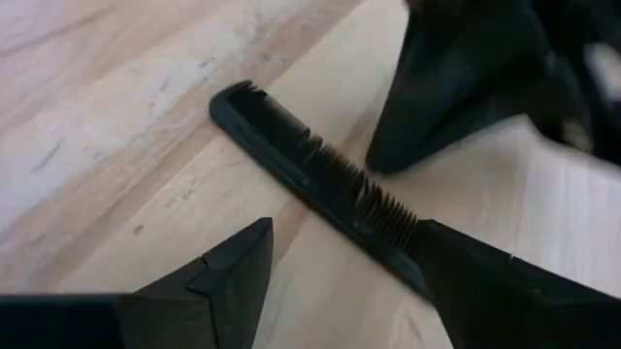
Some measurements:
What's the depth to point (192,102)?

13 cm

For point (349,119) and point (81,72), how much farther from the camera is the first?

3 cm

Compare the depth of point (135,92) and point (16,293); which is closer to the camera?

Point (16,293)

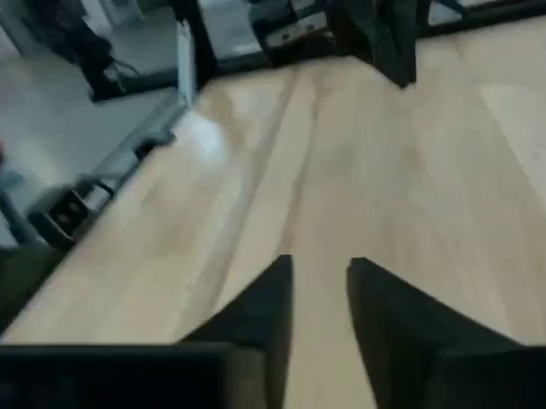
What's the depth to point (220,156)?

47 cm

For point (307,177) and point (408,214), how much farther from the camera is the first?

8 cm

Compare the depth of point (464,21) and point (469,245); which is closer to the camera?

Point (469,245)

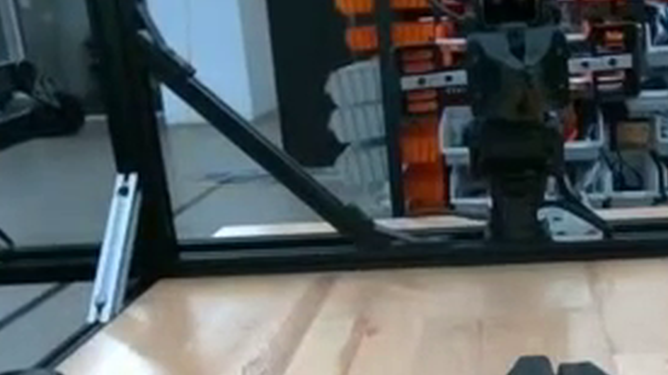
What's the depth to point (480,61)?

58 cm

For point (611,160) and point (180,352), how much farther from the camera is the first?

148 cm

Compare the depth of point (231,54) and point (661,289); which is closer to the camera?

Point (661,289)

